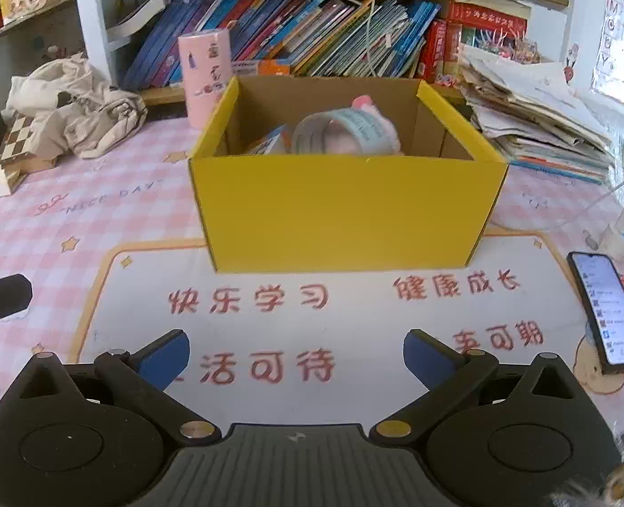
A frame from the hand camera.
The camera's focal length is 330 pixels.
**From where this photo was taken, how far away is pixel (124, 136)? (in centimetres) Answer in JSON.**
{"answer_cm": 48.6}

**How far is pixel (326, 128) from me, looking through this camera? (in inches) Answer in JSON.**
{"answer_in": 11.9}

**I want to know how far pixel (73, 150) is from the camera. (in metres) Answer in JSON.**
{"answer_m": 0.460}

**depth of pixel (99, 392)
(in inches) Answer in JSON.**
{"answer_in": 2.8}

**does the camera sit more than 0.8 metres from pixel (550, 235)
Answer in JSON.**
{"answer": false}

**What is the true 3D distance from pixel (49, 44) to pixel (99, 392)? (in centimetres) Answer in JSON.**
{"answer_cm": 106.7}

